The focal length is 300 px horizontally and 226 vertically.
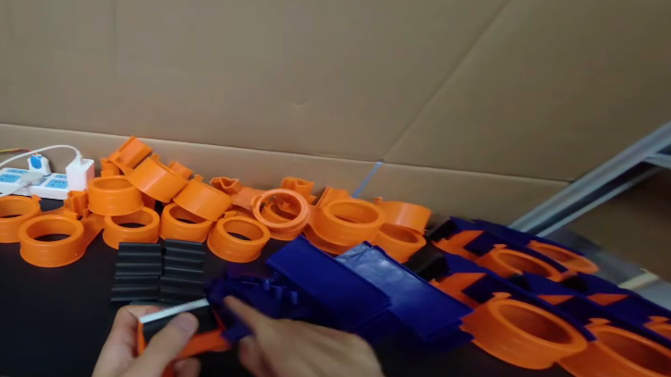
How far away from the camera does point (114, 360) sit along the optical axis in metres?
0.143

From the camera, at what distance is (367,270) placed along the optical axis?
41.8cm

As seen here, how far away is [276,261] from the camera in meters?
0.359

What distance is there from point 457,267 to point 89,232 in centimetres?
48.0

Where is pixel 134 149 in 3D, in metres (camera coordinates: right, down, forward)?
(-0.272, -0.087, 0.383)

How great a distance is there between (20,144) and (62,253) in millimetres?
287

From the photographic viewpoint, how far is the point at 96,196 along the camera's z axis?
0.301 metres

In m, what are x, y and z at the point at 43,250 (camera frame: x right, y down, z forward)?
(-0.303, 0.090, 0.230)

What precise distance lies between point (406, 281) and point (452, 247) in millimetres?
270

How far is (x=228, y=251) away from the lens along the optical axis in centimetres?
38.5

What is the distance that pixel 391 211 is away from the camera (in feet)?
1.842

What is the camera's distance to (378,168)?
0.595 metres

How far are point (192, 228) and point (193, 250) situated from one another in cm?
4.2

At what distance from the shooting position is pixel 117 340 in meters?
0.157

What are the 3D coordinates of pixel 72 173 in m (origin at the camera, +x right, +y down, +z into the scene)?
(-0.341, -0.038, 0.318)

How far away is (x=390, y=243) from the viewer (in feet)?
1.783

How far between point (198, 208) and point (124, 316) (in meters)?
0.217
